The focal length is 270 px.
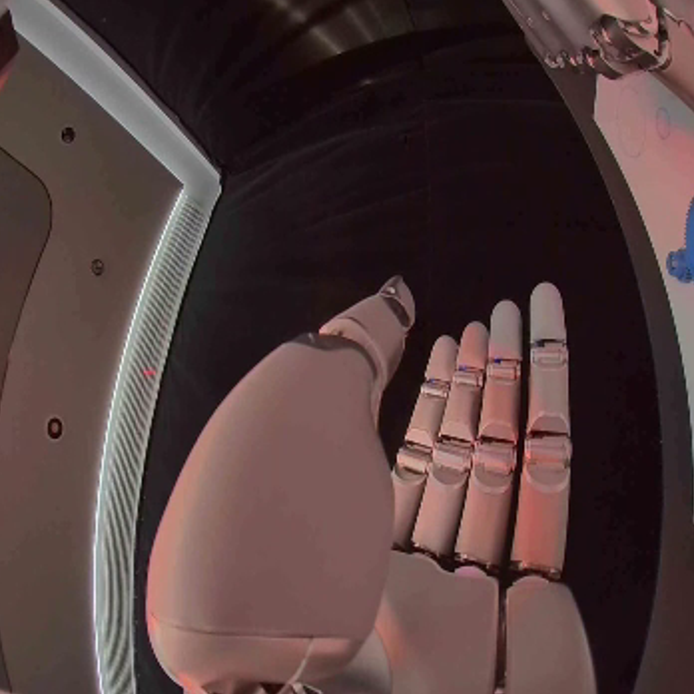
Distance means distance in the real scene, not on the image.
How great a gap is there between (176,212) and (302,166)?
85.1 centimetres

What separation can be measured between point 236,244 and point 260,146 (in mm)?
646

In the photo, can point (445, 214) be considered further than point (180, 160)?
No

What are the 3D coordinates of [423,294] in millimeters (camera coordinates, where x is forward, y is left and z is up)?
(727, -209, 119)

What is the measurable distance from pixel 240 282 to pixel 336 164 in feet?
1.88

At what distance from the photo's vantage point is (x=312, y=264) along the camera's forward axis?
0.95 metres

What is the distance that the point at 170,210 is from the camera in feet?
4.63

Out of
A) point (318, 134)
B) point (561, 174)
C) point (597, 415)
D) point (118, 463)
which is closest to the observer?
point (597, 415)

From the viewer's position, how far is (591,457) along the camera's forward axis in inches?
15.27

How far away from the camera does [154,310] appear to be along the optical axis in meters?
1.25

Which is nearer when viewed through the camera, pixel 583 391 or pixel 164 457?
pixel 583 391

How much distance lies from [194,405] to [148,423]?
0.39 m

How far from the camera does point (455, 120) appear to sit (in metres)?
0.91

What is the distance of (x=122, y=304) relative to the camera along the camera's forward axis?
1.15 meters

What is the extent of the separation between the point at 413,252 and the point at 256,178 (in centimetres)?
105.3

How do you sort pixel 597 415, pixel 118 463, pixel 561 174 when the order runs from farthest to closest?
pixel 118 463 → pixel 561 174 → pixel 597 415

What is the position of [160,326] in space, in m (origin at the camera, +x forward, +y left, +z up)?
(1.253, 0.988, 0.115)

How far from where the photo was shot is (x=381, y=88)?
1185 millimetres

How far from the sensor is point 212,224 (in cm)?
144.3

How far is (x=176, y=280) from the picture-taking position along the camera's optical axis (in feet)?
4.41

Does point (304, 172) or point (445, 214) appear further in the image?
point (304, 172)

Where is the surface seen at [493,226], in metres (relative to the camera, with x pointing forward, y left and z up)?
(0.701, -0.420, 0.291)

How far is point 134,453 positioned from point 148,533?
319 millimetres
